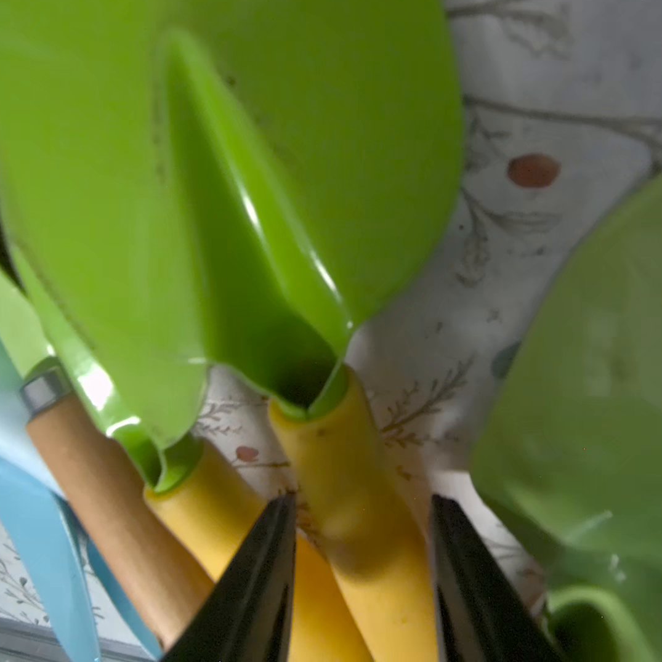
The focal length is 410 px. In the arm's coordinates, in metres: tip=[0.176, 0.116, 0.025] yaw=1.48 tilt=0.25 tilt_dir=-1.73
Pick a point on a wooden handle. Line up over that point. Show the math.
Wooden handle: at (161, 576)
Where the gripper would land: (386, 460)
Offset right in the image ≈ -0.048 m
Offset up in the image ≈ -0.015 m
Image right, in the arm's axes = (cos(yaw), sin(yaw)) = (cos(1.48), sin(1.48)) = (0.091, 0.996)
Image up, in the arm's axes = (-sin(yaw), cos(yaw)) = (-0.996, 0.091)
Move = offset right × image right + offset up × image up = -0.048 × (0.091, 0.996) + (-0.015) × (-0.996, 0.091) = (0.011, -0.049) m
Target = tip + move = (0.176, 0.116) + (0.011, -0.049) = (0.187, 0.067) m
Distance to move = √(0.011² + (-0.049)²) = 0.050 m
Lined up before the move (within 0.02 m)? 0.050 ≥ 0.02, so no
